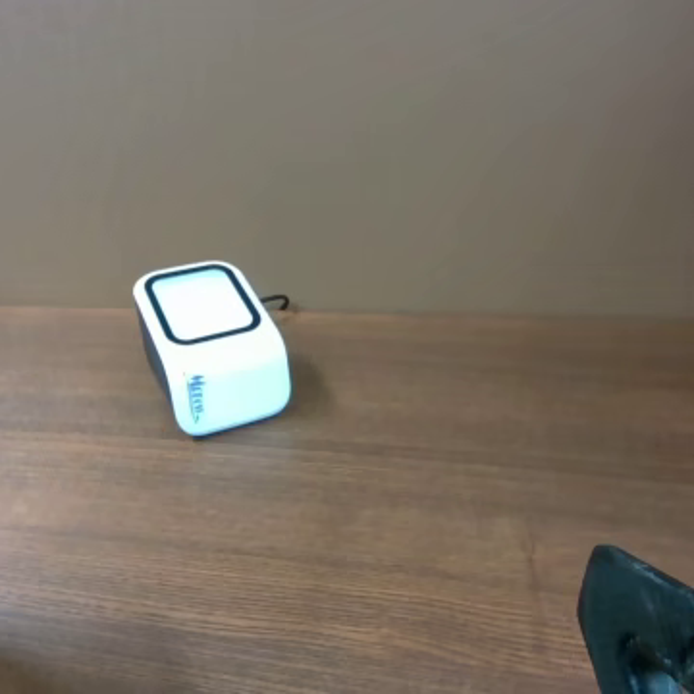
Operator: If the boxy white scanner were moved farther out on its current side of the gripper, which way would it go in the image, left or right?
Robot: Left.
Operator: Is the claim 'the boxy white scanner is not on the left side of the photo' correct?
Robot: No.
